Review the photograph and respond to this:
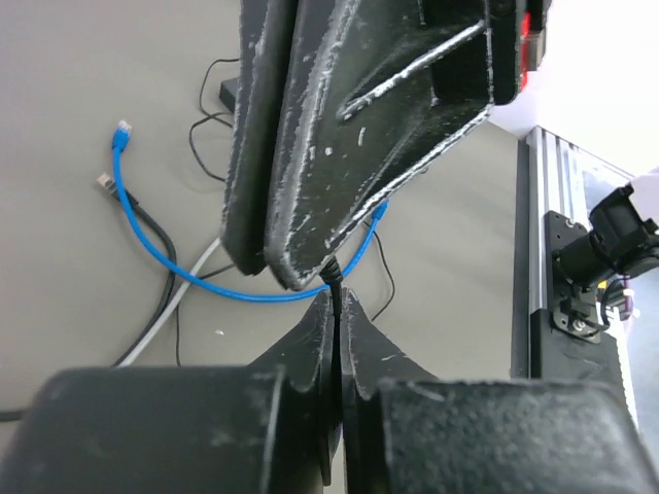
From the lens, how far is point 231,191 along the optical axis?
82 millimetres

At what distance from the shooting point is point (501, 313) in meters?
0.479

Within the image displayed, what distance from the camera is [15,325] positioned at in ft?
1.004

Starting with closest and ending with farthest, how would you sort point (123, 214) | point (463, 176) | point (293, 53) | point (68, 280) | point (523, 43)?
point (293, 53), point (523, 43), point (68, 280), point (123, 214), point (463, 176)

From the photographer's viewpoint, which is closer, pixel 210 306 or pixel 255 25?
pixel 255 25

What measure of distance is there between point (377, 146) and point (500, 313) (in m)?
0.437

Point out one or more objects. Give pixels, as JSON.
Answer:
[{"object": "grey cable", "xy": [170, 309]}, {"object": "thin black plug lead", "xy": [332, 276]}]

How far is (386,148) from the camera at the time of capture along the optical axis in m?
0.101

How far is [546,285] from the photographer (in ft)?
1.694

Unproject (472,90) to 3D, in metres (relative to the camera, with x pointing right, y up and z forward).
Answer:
(0.038, 0.043, 0.110)

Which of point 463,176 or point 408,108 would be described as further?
point 463,176

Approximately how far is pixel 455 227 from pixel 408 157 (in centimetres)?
44.7

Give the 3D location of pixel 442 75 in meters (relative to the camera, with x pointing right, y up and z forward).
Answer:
(0.030, 0.048, 0.111)

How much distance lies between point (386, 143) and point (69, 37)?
53.8 centimetres

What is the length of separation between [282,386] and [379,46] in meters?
0.079

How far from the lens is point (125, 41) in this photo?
495mm

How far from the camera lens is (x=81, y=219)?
36.5cm

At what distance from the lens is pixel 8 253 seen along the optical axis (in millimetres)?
329
